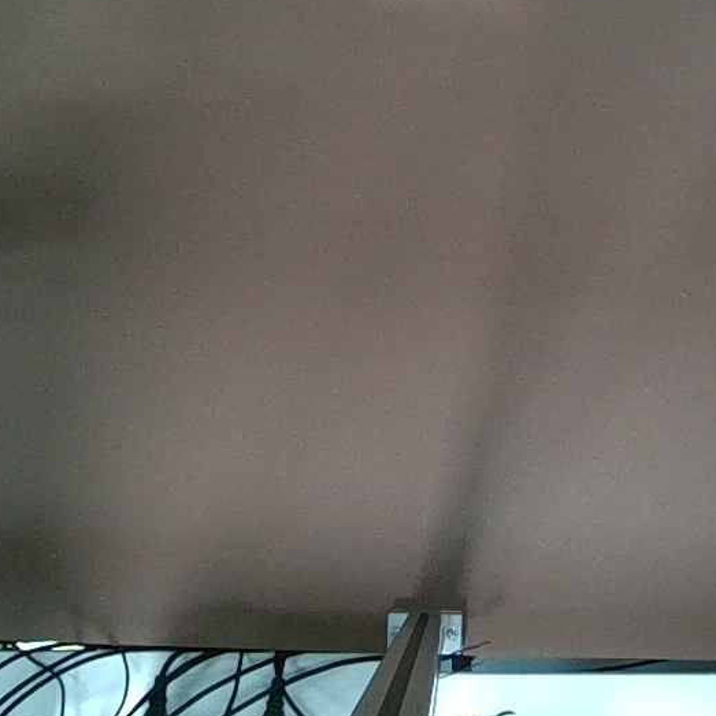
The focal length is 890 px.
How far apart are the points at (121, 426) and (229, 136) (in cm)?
38.0
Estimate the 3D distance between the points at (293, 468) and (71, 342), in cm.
30.7
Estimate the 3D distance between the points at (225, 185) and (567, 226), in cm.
43.2
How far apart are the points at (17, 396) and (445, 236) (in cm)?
53.7
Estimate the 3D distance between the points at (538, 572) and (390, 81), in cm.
62.8
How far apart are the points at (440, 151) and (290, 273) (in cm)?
24.4
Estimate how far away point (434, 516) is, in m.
1.00
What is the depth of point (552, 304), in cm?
107.8
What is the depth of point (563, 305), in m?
1.08
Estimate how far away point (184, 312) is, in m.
1.07
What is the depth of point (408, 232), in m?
1.10
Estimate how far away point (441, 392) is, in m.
1.04
